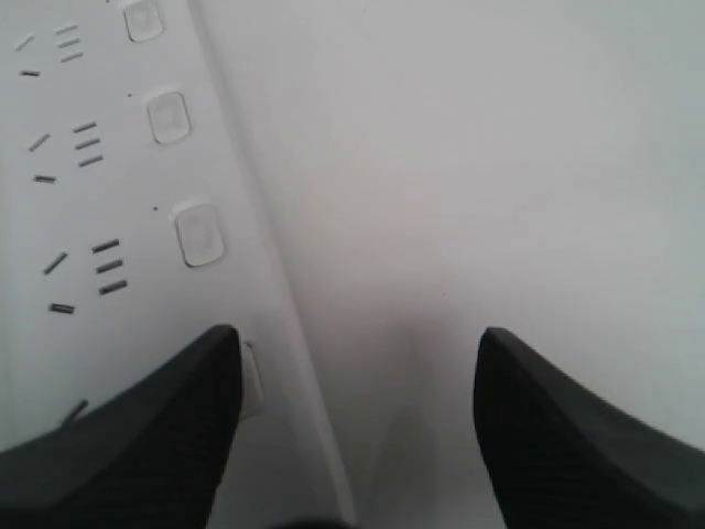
Put a dot at the midpoint of the switch seen at [202, 243] and the strip seen at [62, 256]: is the strip seen at [62, 256] to the dot's left or right? -> left
If this photo were mirrored horizontally, would the strip seen at [62, 256] appear to the right or left of the switch seen at [202, 243]? -> right
